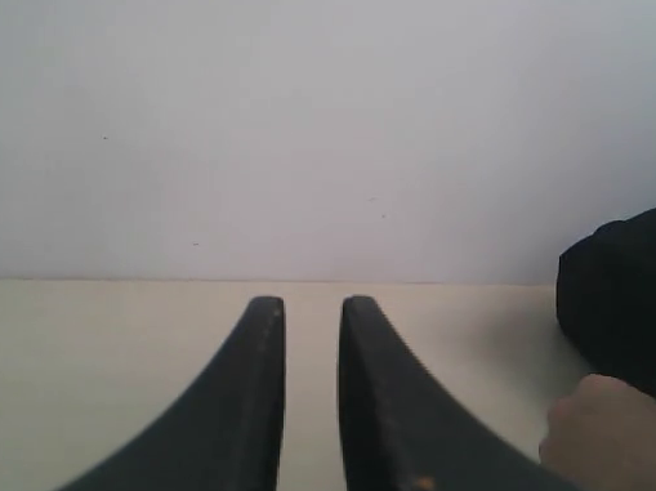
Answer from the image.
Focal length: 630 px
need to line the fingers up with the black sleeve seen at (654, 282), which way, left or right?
Right
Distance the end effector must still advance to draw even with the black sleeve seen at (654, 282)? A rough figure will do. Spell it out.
Two hundred ninety-three millimetres
